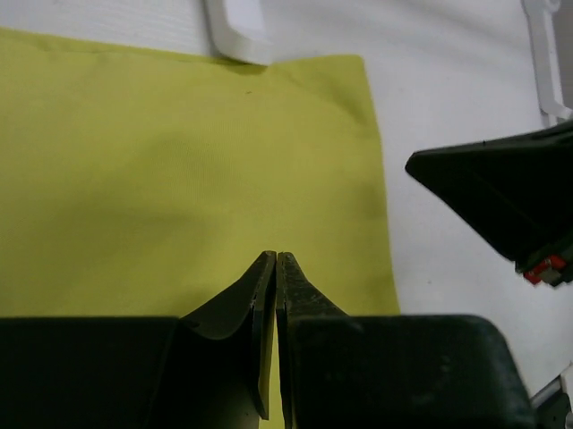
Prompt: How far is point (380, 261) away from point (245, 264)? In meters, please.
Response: 0.117

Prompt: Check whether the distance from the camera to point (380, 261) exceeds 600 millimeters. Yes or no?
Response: no

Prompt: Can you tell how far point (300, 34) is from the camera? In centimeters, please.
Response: 26.9

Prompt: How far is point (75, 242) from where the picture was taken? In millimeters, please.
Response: 163

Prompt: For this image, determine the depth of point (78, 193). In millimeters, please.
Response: 168

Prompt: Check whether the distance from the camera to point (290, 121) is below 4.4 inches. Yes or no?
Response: no

